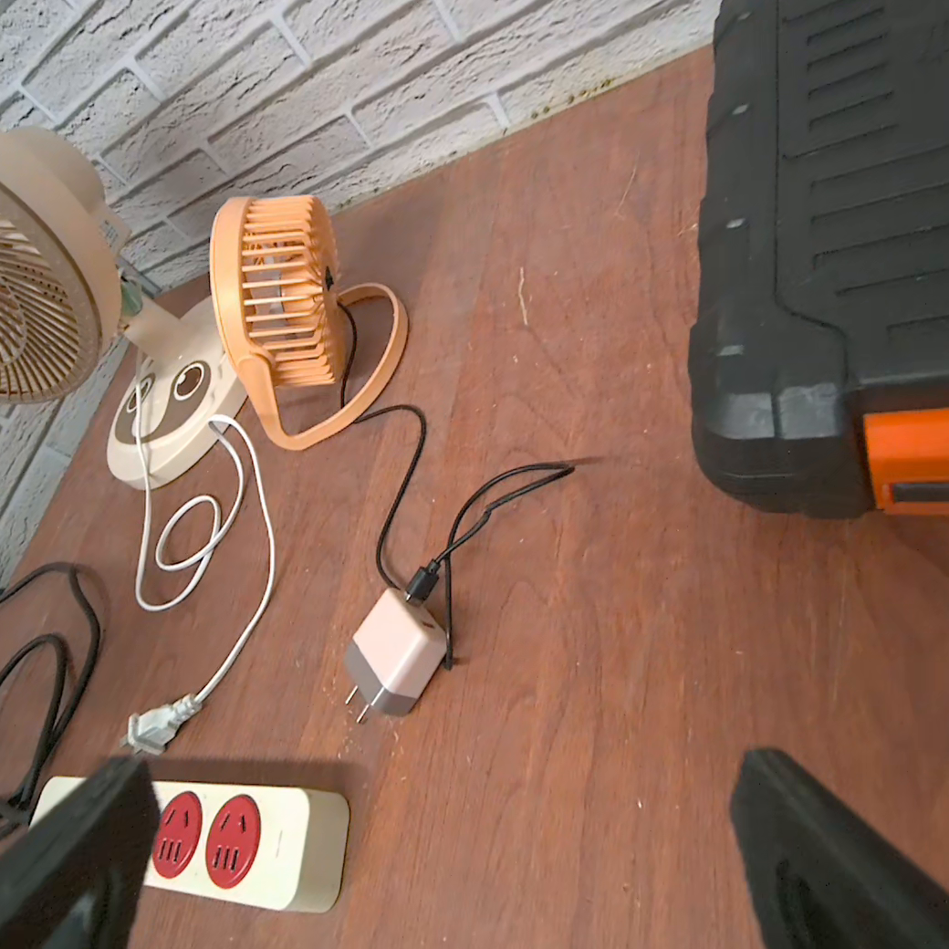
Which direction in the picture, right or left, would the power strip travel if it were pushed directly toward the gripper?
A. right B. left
A

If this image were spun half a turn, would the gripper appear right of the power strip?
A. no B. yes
A

